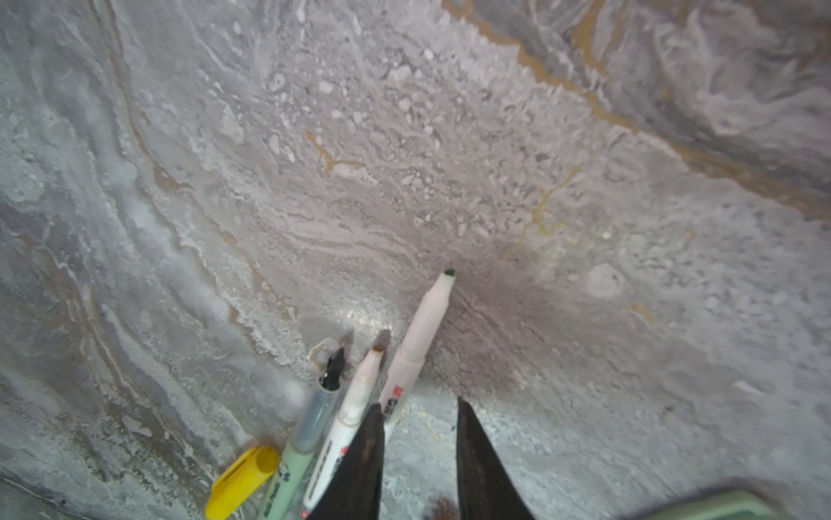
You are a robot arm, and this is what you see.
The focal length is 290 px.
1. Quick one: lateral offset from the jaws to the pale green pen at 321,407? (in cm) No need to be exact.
Left 3 centimetres
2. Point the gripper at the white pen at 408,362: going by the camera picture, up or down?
Up
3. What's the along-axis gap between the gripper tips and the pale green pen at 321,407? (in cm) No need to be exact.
1 centimetre
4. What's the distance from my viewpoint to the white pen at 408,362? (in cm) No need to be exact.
10 centimetres
